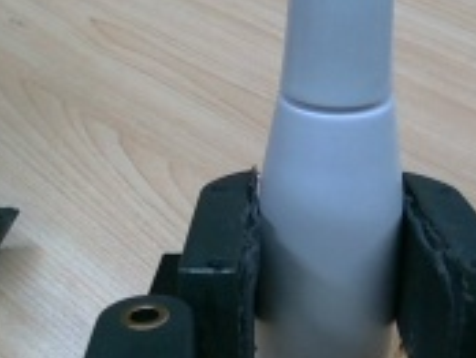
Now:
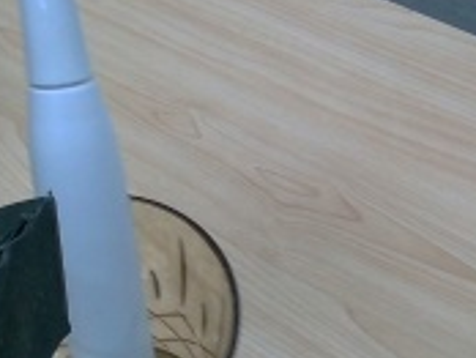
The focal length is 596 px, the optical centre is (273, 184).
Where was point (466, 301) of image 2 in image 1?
out of view
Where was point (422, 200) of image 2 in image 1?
out of view
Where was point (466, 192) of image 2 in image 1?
out of view
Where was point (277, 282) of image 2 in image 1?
hidden
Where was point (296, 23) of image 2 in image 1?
[433, 12]
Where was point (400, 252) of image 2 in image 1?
out of view
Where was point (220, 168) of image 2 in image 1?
hidden
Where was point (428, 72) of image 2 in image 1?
out of view
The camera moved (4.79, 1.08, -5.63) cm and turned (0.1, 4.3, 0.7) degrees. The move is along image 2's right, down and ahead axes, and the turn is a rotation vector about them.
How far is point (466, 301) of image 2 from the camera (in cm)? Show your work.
Match in image 1: out of view, so can't triangulate
Depth ≈ 27.9 cm
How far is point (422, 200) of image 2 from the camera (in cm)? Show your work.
Match in image 1: out of view, so can't triangulate
Depth ≈ 31.5 cm
